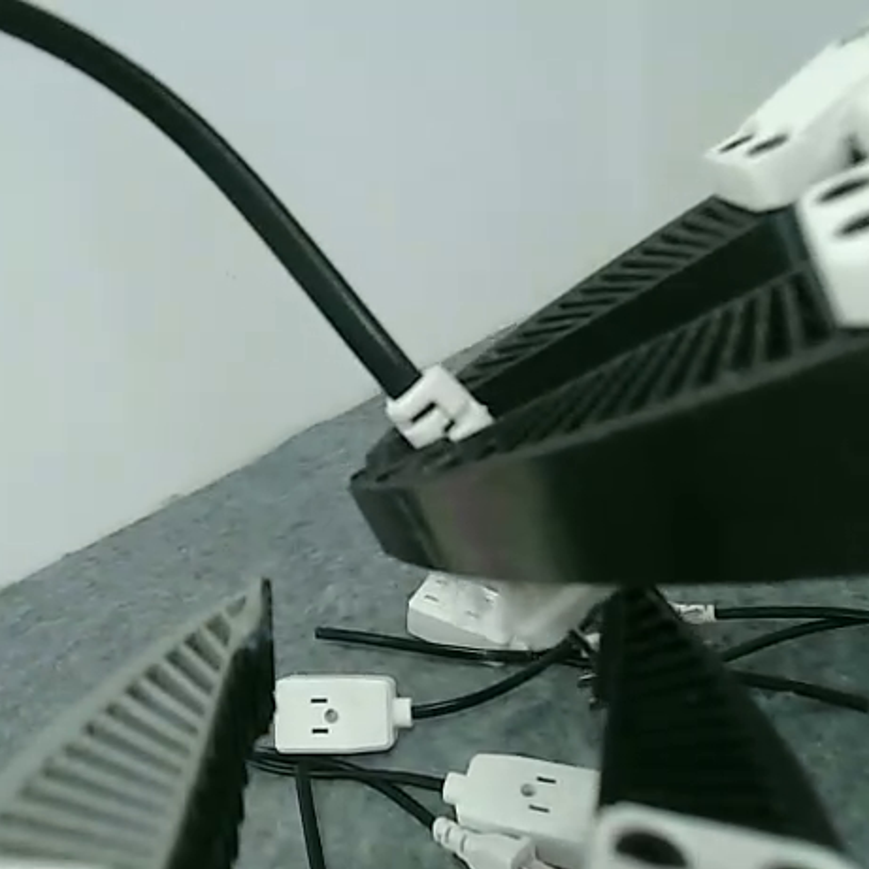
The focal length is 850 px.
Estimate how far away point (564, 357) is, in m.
0.129
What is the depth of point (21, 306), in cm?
47.4
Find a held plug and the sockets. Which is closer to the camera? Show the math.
Held plug: at (434, 406), depth ≈ 12.3 cm
Sockets: at (340, 715), depth ≈ 34.5 cm
Comparison: 12.3 < 34.5
Closer: held plug
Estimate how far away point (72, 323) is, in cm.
49.4
